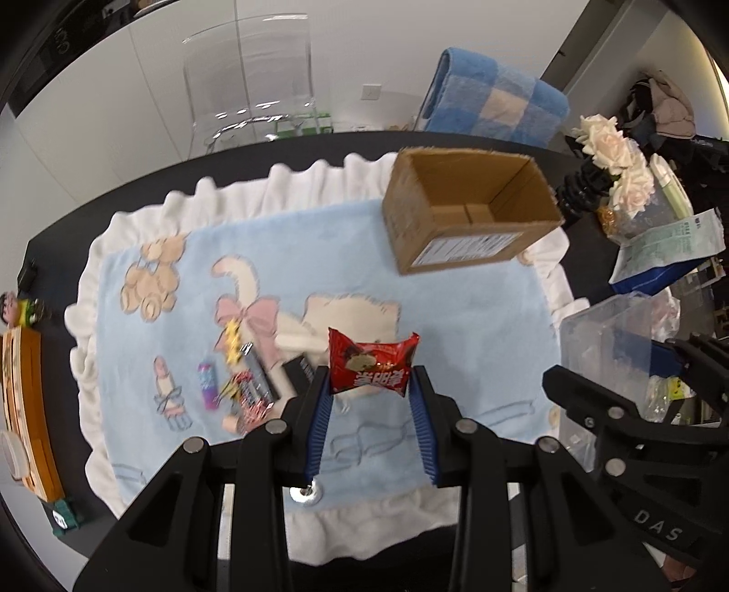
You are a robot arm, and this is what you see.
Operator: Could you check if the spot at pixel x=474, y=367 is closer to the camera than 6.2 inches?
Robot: no
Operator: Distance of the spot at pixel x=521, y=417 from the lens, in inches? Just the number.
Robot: 12.0
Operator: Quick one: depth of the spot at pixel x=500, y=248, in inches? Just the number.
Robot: 12.0
